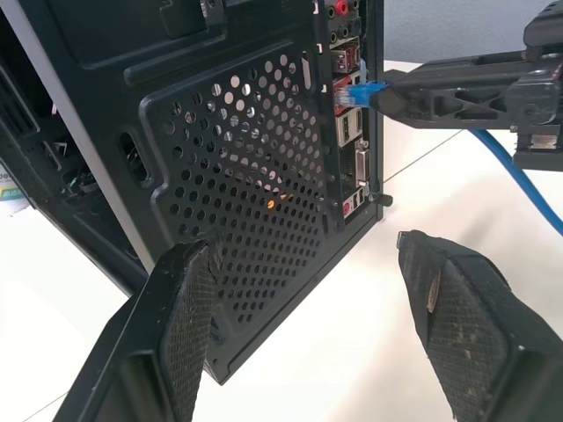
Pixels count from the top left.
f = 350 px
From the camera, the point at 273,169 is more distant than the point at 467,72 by 3.7 cm.
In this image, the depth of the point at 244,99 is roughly 15.5 cm.
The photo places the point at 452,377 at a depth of 7.4 cm.
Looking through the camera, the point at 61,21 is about 9.8 cm away.
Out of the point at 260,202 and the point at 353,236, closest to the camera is the point at 260,202.
